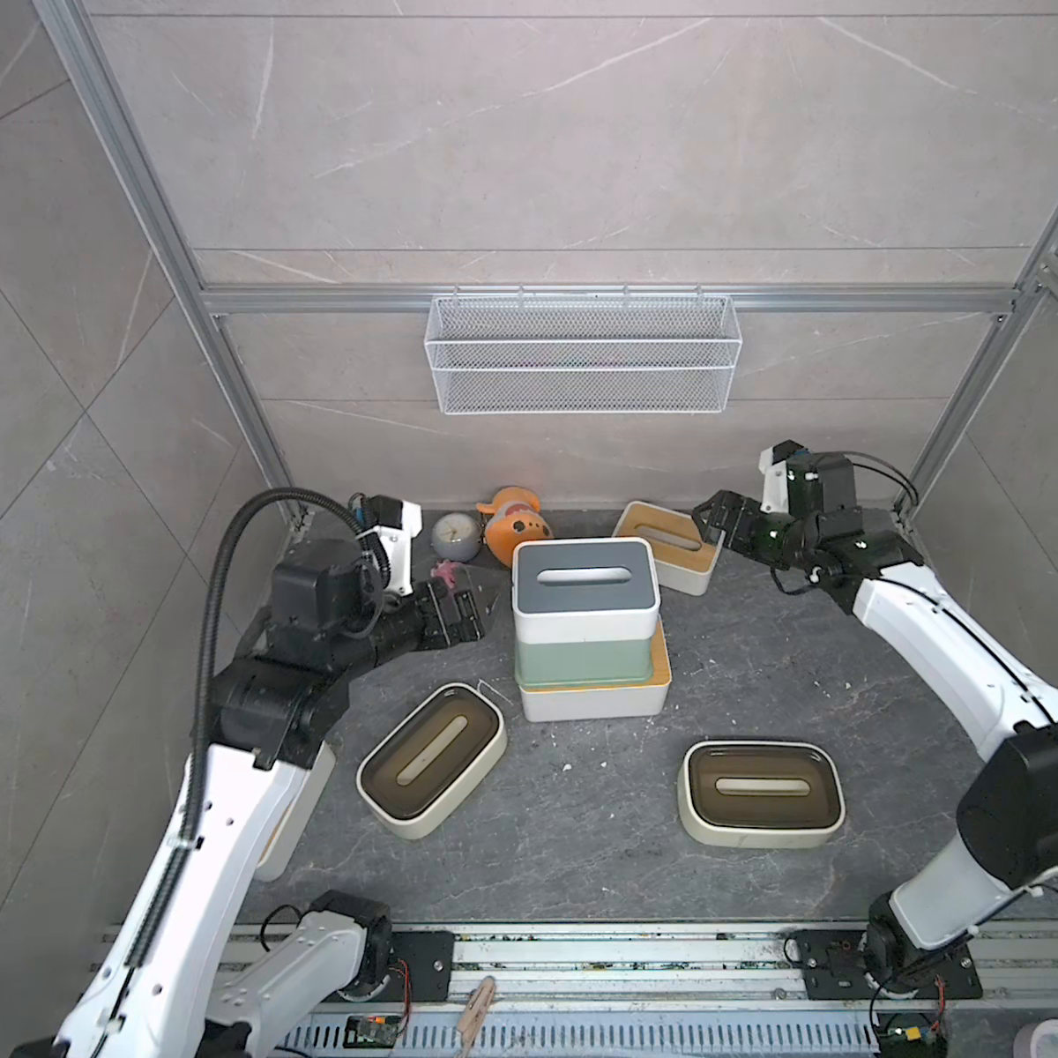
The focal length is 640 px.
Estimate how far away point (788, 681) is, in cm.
99.9
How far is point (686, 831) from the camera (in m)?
0.84
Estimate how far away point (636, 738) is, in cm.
93.7
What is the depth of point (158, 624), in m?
0.86
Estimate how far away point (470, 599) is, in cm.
57.1
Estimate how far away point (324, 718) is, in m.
0.46
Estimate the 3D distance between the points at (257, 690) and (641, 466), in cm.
86.0
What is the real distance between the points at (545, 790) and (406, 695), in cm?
26.1
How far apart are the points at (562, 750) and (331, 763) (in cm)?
32.7
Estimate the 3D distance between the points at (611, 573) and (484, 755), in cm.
29.6
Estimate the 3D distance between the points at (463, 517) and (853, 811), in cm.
76.5
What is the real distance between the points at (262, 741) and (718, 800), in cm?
58.5
